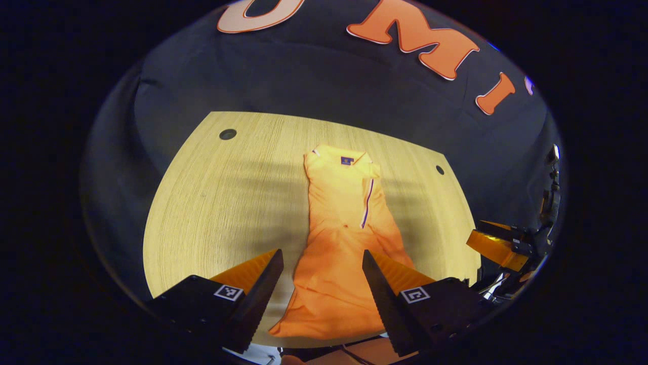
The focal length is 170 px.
Input: Tell me the distance between point (318,237) and point (355,77).
a) 1006 millimeters
b) 2104 millimeters
c) 481 millimeters
Output: c)
Input: Tell me the distance from the camera to the orange polo shirt at (339,238).
a) 327 millimeters
b) 228 millimeters
Output: a)
Input: Estimate the true distance between the wooden table at (212,202) and the orange polo shirt at (339,238).
a) 299 millimeters
b) 462 millimeters
Output: a)
Input: Can you measure point (252,192) to point (265,70)?
a) 590 millimeters
b) 403 millimeters
c) 865 millimeters
Output: b)
Input: How far is the wooden table at (212,202) from where the picture was taken?
a) 304 millimeters
b) 162 millimeters
Output: a)
Input: What's the camera depth reading for point (291,183)?
a) 205 millimeters
b) 386 millimeters
Output: b)
Input: Compute the norm of the vector from point (240,129) to point (291,183).
a) 155 millimeters
b) 294 millimeters
Output: b)
